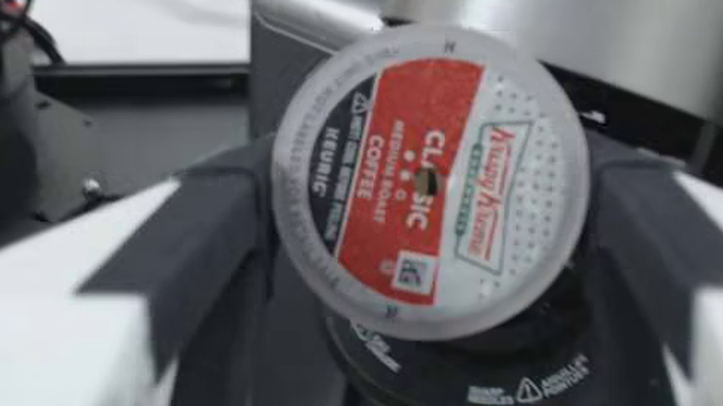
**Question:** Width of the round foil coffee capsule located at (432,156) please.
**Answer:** About 38 mm.

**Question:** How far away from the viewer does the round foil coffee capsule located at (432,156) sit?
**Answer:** About 113 mm.

